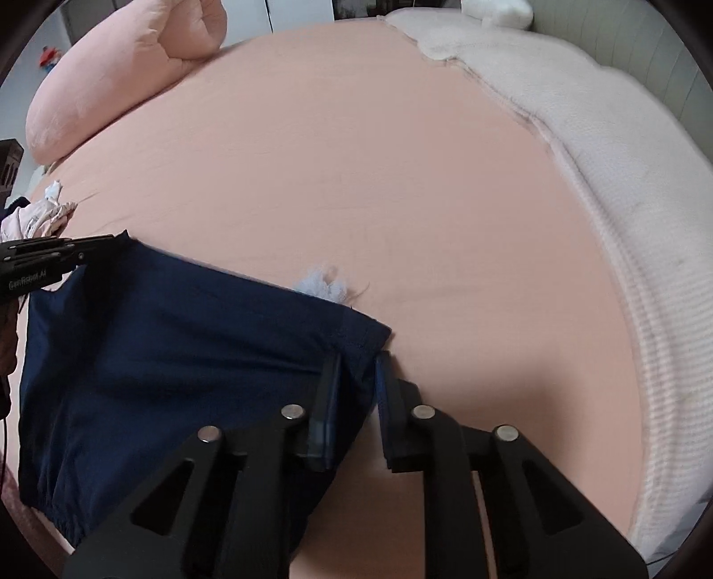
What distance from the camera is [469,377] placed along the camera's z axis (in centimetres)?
10.1

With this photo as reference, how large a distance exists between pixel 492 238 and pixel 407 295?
0.196 ft

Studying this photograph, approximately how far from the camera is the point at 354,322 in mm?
113

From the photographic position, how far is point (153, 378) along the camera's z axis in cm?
10.6

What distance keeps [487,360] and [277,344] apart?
8.9cm

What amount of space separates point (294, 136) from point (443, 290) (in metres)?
0.174

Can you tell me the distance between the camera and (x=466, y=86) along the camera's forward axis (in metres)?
0.241

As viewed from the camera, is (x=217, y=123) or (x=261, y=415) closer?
(x=261, y=415)

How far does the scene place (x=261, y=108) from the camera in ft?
0.797

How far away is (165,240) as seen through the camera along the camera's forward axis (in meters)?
0.156

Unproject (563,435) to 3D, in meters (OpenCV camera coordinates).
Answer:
(0.092, 0.062, 0.082)

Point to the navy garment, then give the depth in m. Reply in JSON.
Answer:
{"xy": [178, 352], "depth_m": 0.114}

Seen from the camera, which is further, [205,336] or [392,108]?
[392,108]

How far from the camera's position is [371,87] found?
24.2 cm

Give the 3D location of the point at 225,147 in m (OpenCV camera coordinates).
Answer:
(-0.117, -0.134, 0.206)

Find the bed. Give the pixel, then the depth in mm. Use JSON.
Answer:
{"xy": [400, 177], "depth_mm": 158}

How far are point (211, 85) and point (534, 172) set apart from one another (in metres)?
0.558

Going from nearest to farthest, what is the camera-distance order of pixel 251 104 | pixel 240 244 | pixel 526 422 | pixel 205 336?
pixel 526 422
pixel 205 336
pixel 240 244
pixel 251 104

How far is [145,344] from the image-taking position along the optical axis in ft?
0.385
